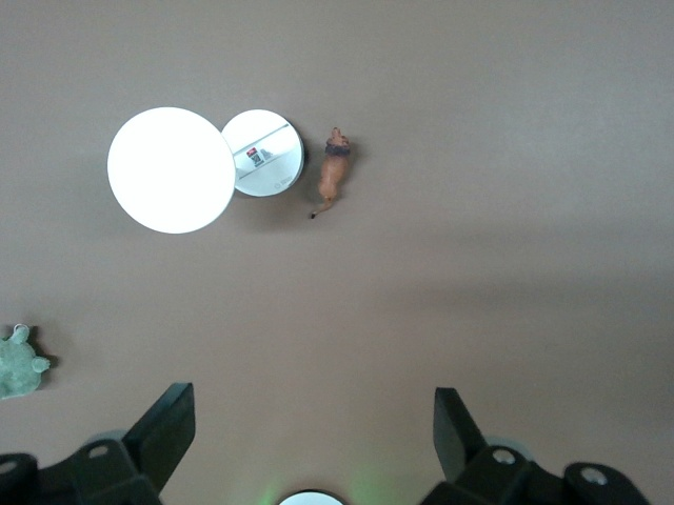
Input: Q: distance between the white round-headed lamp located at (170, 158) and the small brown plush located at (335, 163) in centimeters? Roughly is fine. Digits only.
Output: 22
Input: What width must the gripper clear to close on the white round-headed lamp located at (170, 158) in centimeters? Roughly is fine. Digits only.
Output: 11
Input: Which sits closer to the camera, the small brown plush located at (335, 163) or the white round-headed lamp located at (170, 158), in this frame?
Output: white round-headed lamp
